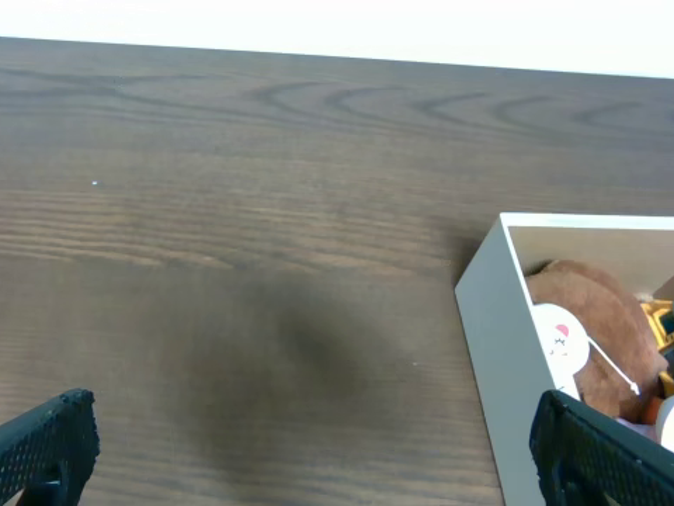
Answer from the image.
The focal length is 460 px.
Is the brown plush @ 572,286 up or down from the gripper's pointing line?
down
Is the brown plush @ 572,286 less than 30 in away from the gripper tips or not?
yes
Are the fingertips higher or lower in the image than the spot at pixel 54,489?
higher
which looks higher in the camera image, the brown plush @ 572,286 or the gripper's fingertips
the brown plush @ 572,286
